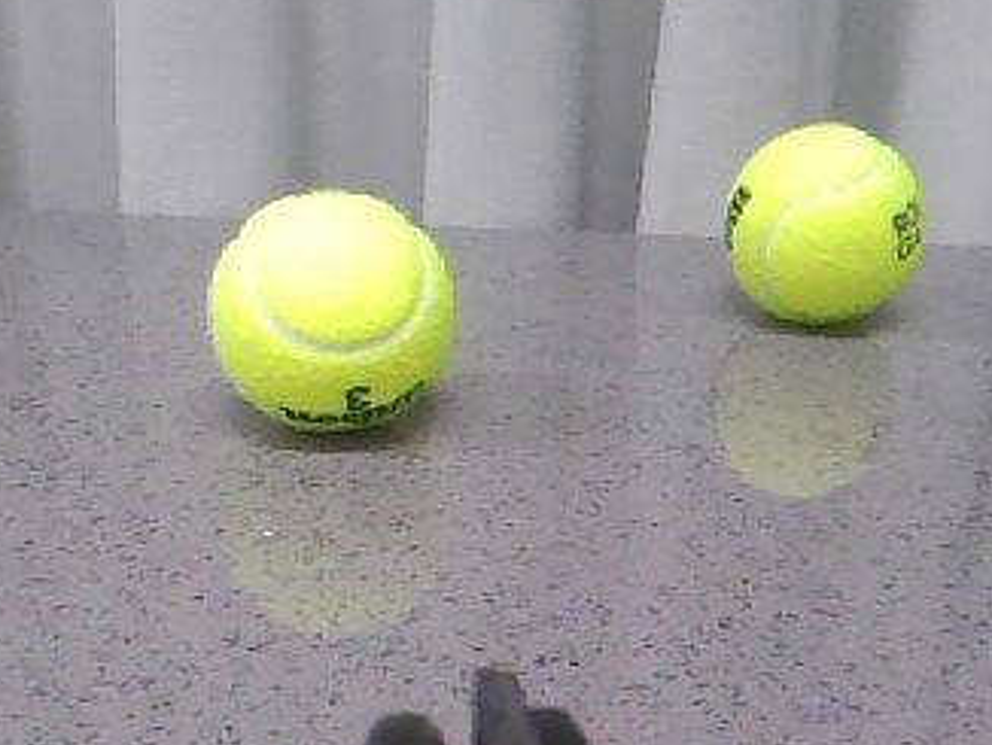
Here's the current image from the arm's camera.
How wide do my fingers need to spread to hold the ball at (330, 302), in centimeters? Width-wise, the ball at (330, 302) comes in at 6 cm.
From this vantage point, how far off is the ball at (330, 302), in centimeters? The ball at (330, 302) has a depth from the camera of 37 cm.
